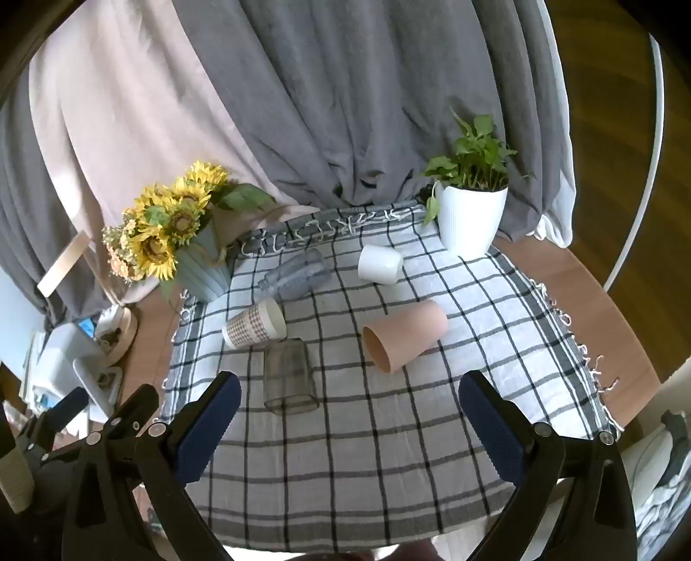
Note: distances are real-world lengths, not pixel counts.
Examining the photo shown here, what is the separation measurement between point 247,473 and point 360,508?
0.515 feet

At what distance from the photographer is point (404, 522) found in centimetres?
21.8

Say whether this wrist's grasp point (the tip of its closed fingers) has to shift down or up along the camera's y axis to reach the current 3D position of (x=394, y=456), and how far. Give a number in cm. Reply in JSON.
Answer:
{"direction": "down", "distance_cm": 15.9}

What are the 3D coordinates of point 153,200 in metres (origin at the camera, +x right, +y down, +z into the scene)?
(-0.362, -0.180, 0.373)

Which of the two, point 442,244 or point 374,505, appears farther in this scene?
point 442,244

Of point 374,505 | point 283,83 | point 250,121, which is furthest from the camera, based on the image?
point 250,121

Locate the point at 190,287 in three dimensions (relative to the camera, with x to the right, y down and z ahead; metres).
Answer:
(-0.330, -0.019, 0.486)

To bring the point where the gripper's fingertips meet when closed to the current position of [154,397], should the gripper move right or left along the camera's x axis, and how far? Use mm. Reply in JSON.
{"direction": "left", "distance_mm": 127}

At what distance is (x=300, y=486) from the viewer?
26.7 cm

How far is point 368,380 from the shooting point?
1.178 ft

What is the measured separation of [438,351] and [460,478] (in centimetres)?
18.8

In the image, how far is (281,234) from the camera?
602mm

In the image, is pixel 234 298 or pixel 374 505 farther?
pixel 234 298

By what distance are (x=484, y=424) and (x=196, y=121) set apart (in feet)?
1.999

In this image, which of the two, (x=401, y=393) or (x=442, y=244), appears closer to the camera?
(x=401, y=393)

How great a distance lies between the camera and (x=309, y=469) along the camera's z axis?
283 millimetres

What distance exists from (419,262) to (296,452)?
397 mm

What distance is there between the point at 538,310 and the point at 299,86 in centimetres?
58.4

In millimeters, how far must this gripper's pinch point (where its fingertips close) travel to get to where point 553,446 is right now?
98

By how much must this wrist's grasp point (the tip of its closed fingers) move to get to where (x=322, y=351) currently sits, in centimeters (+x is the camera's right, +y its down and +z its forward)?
(-4.1, 4.9, 27.6)

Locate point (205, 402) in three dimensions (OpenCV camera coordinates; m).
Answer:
(-0.051, 0.038, 0.080)

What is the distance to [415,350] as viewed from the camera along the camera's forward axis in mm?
333

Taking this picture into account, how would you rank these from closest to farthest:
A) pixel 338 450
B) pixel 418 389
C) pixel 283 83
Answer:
pixel 338 450, pixel 418 389, pixel 283 83

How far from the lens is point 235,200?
18.20 inches

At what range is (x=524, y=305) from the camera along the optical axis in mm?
390

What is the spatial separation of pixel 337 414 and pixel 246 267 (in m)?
0.411

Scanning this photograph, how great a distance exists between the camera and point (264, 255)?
1.996 feet
